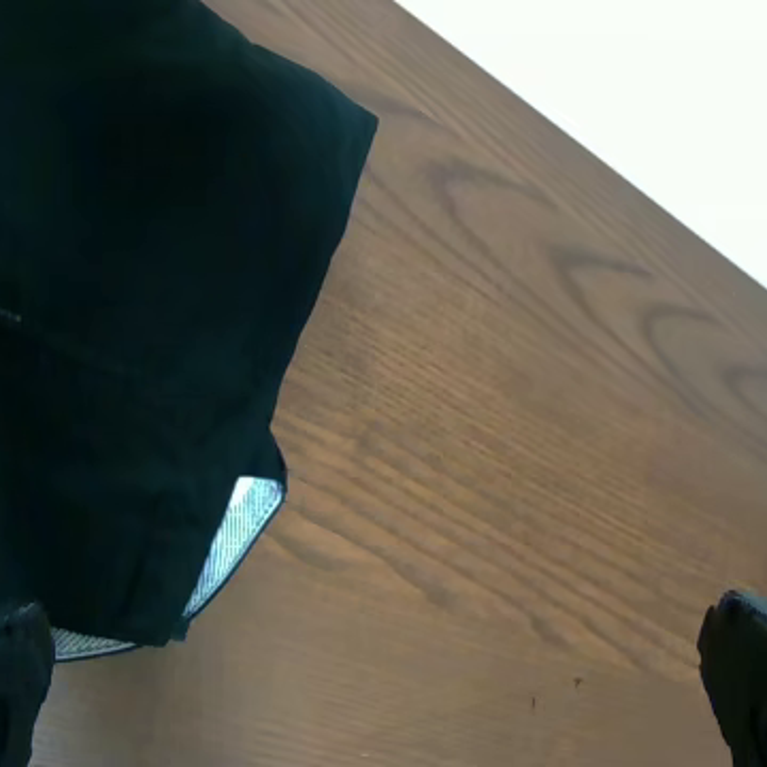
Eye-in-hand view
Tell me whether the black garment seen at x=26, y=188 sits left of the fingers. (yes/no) Yes.
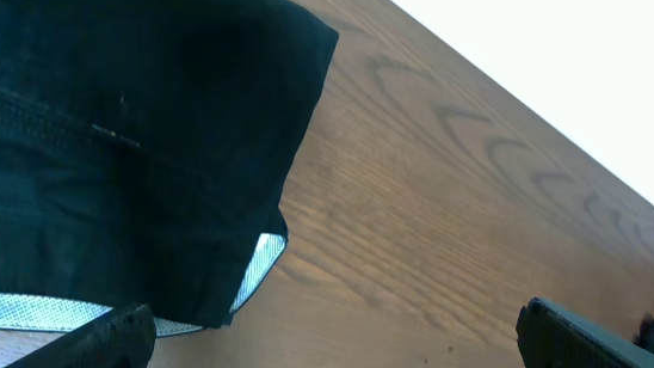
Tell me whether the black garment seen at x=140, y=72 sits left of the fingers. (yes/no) Yes.
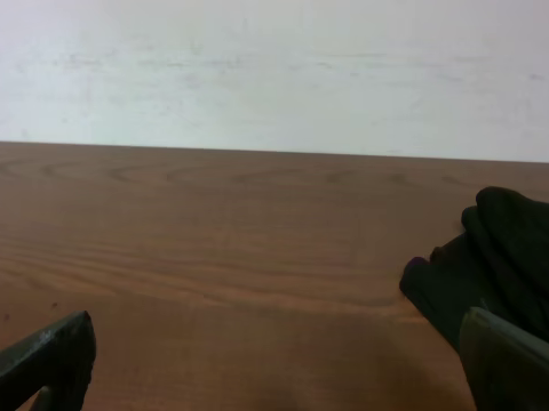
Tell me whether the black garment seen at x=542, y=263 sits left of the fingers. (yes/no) No.
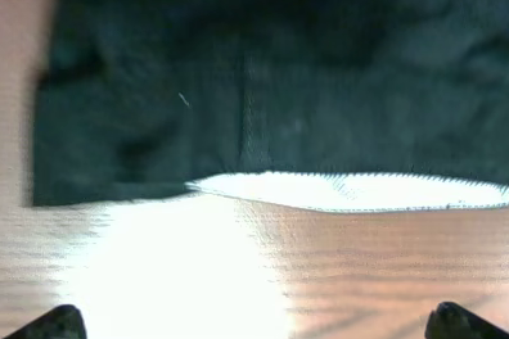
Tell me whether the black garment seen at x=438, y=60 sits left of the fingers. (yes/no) No.
